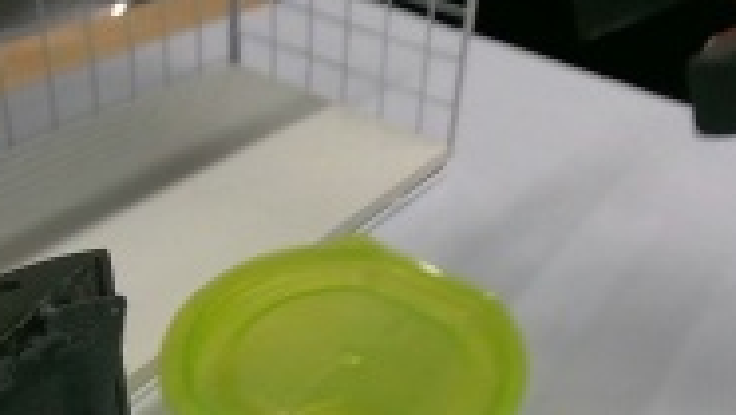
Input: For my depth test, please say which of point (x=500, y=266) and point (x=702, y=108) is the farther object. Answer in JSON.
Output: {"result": "point (x=500, y=266)"}
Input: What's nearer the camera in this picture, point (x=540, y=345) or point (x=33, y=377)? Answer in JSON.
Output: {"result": "point (x=33, y=377)"}
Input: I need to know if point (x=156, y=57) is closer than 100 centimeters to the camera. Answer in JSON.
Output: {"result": true}
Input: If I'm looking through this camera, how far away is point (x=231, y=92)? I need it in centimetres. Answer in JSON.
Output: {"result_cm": 50.1}
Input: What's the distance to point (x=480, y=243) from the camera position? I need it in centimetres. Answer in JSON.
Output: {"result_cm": 41.9}
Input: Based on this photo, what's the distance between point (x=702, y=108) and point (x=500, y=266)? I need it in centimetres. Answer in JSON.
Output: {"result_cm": 20.0}
